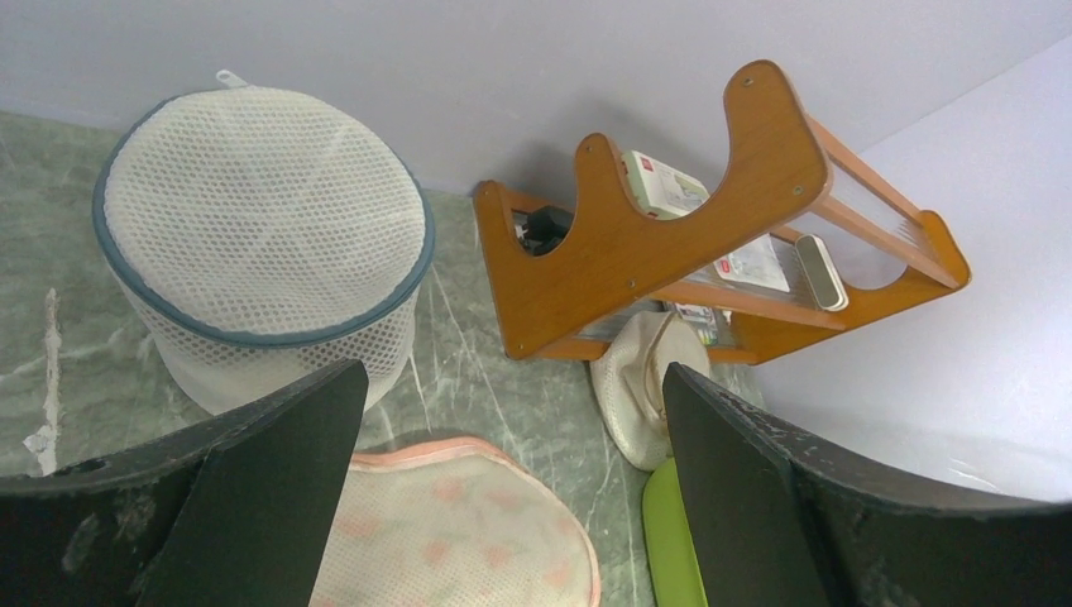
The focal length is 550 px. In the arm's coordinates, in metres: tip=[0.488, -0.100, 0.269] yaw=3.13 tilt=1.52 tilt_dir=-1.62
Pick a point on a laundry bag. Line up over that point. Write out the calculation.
Laundry bag: at (262, 218)
Where the gripper would land: (239, 533)
Gap right in the image ≈ -0.060 m, ignoring height (the point only appears right of the landing spot because of the viewpoint)
Gap up in the image ≈ 0.131 m
Image right, in the arm's axes = (cos(yaw), sin(yaw)) = (cos(3.13), sin(3.13)) = (-1.000, 0.012)
Image up, in the arm's axes = (-sin(yaw), cos(yaw)) = (-0.012, -1.000)
Move = gap right * image right + gap up * image up = -0.060 * (-1.000, 0.012) + 0.131 * (-0.012, -1.000) = (0.058, -0.132) m
New position = tip + move = (0.488, -0.100) + (0.058, -0.132) = (0.546, -0.232) m
Length of the move = sqrt(0.058^2 + (-0.132)^2) = 0.144 m
Lined up already (within 0.02 m)? 0.144 >= 0.02, so no
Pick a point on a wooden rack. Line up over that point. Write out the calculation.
Wooden rack: at (627, 256)
Where the gripper would land: (239, 533)
Gap right in the image ≈ 0.178 m
Gap up in the image ≈ 0.204 m
Image right, in the arm's axes = (cos(yaw), sin(yaw)) = (cos(3.13), sin(3.13)) = (-1.000, 0.012)
Image up, in the arm's axes = (-sin(yaw), cos(yaw)) = (-0.012, -1.000)
Move = gap right * image right + gap up * image up = 0.178 * (-1.000, 0.012) + 0.204 * (-0.012, -1.000) = (-0.180, -0.202) m
New position = tip + move = (0.488, -0.100) + (-0.180, -0.202) = (0.308, -0.302) m
Length of the move = sqrt((-0.180)^2 + (-0.202)^2) = 0.271 m
Lined up already (within 0.02 m)? 0.271 >= 0.02, so no
